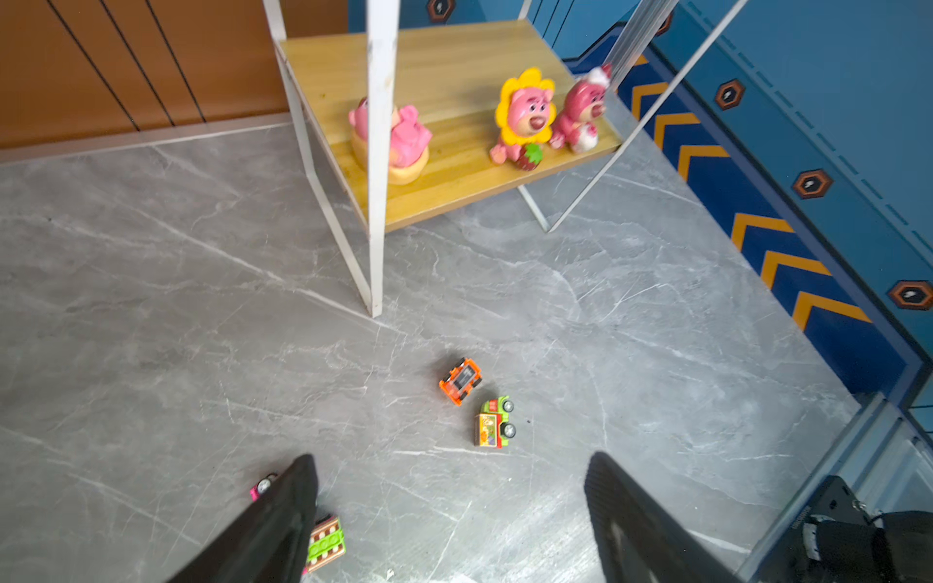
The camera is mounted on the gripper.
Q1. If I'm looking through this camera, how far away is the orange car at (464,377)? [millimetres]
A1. 346mm

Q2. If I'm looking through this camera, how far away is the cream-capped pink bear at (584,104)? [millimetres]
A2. 283mm

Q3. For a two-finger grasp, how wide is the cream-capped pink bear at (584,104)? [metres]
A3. 0.034m

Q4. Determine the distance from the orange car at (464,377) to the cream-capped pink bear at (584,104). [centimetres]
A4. 26.7cm

